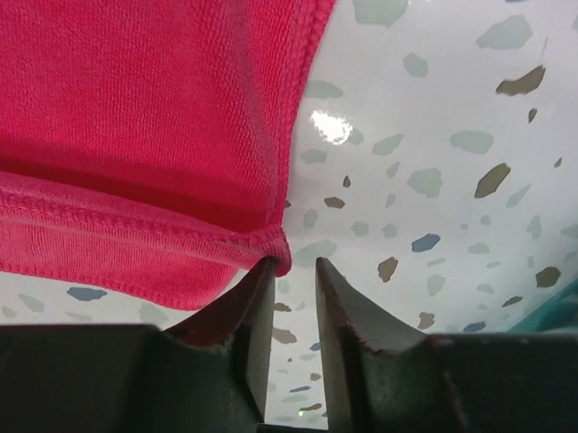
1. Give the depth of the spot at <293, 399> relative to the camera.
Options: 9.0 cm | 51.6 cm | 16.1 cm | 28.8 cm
28.8 cm
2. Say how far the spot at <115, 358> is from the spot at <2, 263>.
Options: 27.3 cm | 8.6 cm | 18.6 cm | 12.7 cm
18.6 cm
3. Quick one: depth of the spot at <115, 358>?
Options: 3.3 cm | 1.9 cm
3.3 cm
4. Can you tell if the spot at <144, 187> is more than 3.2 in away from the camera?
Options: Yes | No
Yes
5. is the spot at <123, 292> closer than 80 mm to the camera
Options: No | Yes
No
